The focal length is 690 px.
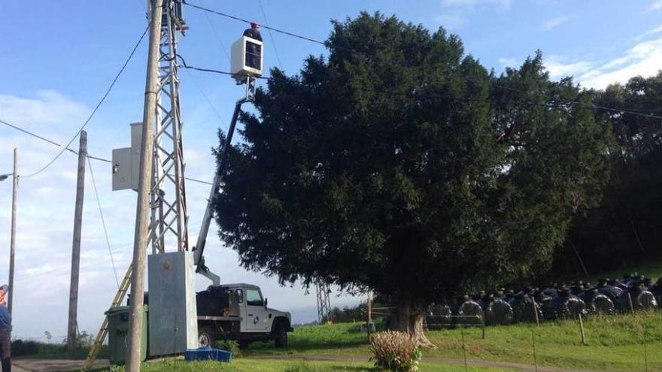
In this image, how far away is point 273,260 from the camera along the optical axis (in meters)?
23.8

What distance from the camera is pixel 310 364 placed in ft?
54.1

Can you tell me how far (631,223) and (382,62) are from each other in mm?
44927

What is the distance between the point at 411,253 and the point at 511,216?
360 centimetres

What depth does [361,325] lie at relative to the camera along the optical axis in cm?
3100

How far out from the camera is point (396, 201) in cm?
2248

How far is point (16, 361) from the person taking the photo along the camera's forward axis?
25875mm

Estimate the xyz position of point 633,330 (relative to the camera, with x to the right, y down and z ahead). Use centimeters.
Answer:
(1168, 559, 2675)

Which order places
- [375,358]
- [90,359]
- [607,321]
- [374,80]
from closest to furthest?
[375,358]
[90,359]
[374,80]
[607,321]

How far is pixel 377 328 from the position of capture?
30844 mm

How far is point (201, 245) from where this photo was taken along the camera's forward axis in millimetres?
24828

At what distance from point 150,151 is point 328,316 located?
34555 mm

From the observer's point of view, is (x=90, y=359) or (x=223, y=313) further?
(x=223, y=313)

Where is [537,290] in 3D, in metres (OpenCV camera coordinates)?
(10.68, 5.41, 35.78)

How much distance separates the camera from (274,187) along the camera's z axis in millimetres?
22797

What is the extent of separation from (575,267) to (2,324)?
5690 cm

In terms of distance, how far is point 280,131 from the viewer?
2388cm

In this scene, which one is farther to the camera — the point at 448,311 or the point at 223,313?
the point at 448,311

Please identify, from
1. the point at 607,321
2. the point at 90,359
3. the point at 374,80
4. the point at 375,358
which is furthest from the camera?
the point at 607,321

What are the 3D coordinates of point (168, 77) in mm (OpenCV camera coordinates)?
(-4824, -3231, 20484)

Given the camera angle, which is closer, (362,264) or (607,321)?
(362,264)

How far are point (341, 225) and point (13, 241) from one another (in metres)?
19.1

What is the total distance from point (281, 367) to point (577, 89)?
1675 cm
